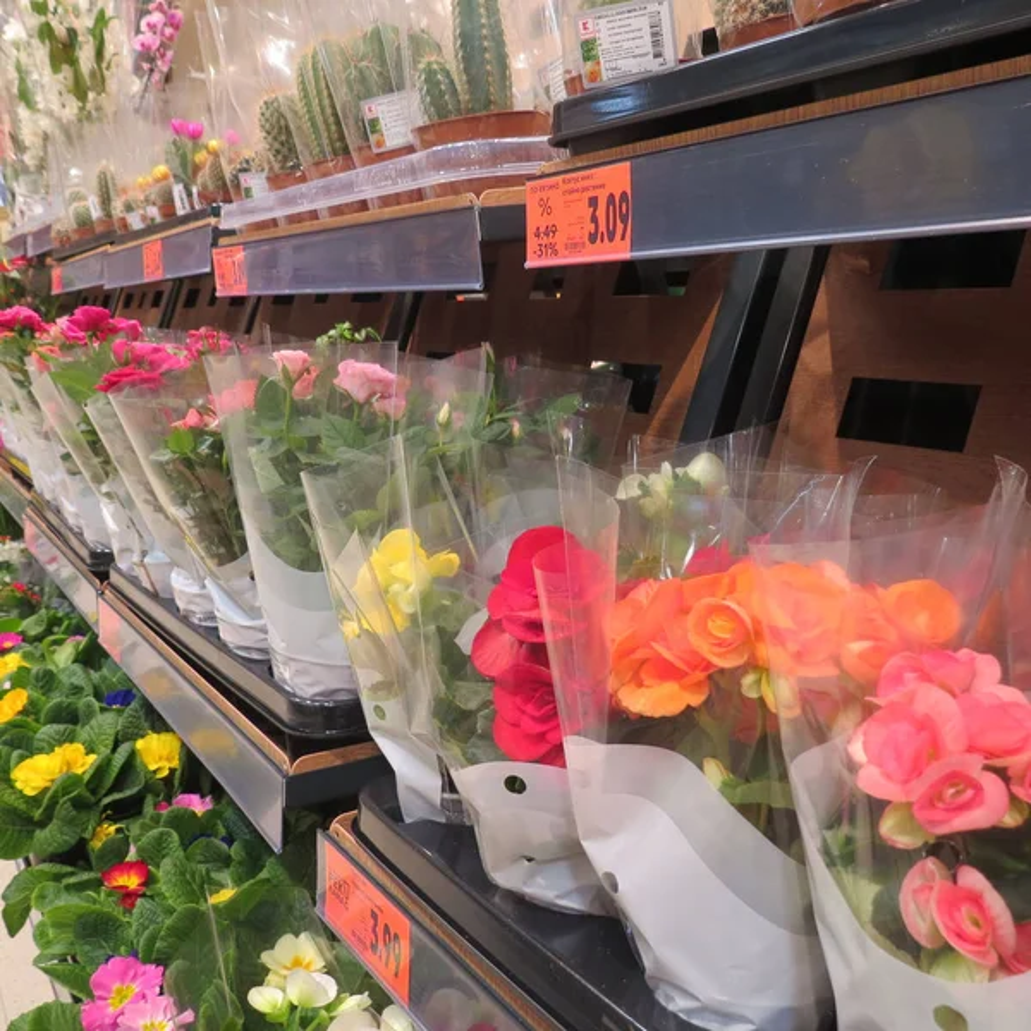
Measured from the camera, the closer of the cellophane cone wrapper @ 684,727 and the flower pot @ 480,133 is the cellophane cone wrapper.
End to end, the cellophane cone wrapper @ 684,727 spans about 0.297m.
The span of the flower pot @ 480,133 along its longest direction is 0.108m.
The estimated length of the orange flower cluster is 0.178m.
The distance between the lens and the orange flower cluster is 0.809m.
